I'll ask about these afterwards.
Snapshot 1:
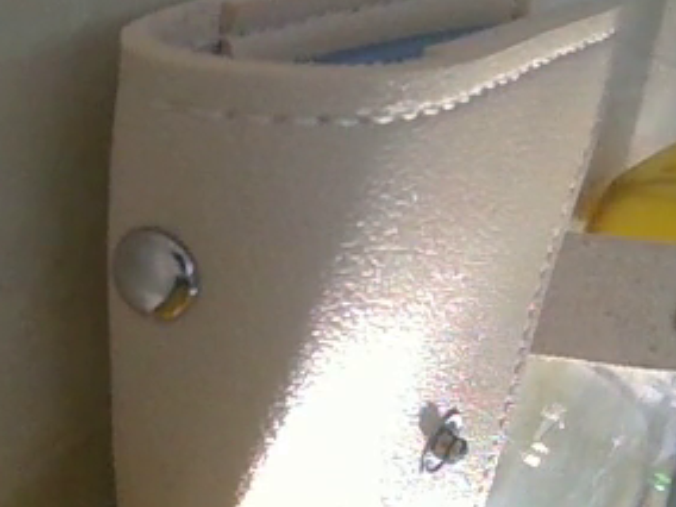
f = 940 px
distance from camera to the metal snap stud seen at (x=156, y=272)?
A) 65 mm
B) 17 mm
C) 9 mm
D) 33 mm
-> A
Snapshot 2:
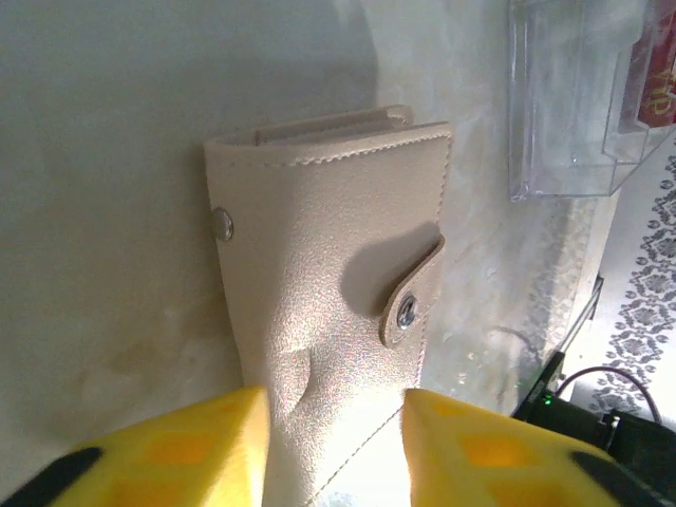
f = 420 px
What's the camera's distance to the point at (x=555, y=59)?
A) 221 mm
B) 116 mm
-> A
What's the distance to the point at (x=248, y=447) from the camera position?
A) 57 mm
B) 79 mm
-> B
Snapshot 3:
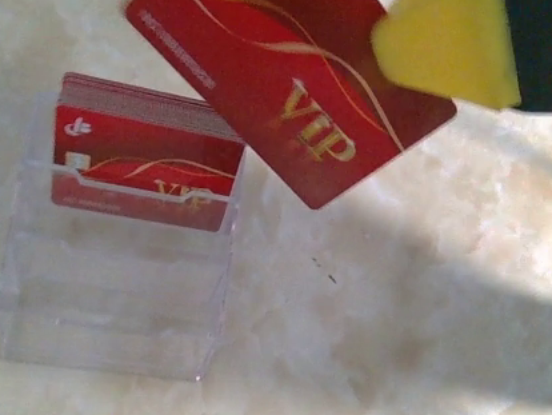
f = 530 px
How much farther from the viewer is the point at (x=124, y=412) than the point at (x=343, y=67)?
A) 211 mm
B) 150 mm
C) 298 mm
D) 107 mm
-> D
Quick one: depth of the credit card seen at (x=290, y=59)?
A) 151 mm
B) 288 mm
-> A
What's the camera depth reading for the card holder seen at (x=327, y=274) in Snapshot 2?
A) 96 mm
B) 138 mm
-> A
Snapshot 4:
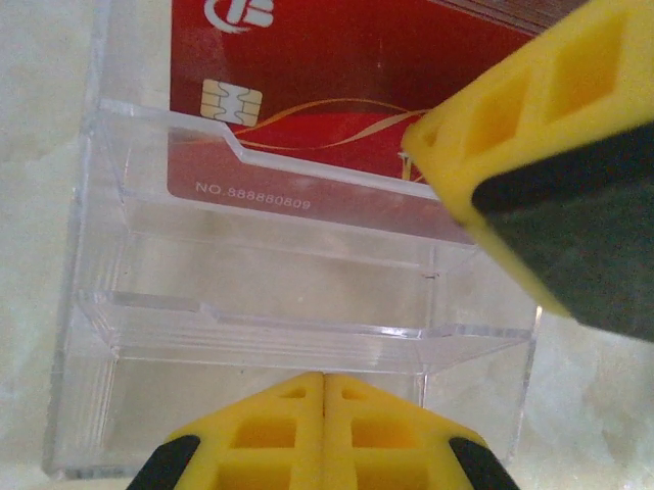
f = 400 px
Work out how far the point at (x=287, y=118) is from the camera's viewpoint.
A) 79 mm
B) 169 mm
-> A
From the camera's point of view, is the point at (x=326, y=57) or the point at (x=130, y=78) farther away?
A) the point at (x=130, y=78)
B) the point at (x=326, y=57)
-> A
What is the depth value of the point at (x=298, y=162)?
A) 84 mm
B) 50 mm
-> A
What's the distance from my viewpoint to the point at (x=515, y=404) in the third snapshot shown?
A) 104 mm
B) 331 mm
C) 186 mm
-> B
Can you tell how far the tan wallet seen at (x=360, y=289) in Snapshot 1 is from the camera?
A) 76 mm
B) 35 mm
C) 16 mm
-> A
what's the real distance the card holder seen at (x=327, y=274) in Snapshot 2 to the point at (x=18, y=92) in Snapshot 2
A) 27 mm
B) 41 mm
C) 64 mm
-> C
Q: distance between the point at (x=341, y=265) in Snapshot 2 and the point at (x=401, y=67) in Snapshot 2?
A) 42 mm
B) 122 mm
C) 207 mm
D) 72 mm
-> D
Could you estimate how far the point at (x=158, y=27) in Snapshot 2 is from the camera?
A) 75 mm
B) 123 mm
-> A
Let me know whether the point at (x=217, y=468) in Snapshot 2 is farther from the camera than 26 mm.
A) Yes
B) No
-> A
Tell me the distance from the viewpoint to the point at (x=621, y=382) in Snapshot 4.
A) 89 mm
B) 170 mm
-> B
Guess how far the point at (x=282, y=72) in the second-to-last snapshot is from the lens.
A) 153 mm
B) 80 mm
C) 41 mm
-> A
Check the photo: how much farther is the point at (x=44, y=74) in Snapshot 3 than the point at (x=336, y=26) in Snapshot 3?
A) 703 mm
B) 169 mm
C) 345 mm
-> B
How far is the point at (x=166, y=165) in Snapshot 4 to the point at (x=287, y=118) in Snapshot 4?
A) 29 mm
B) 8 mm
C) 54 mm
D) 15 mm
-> A
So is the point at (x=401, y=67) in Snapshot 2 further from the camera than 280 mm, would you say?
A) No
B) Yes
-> A
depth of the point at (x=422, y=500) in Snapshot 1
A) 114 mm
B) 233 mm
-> A
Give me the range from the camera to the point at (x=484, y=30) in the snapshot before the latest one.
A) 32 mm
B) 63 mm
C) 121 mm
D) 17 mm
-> C
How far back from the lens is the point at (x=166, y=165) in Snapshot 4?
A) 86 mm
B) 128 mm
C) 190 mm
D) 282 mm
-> A
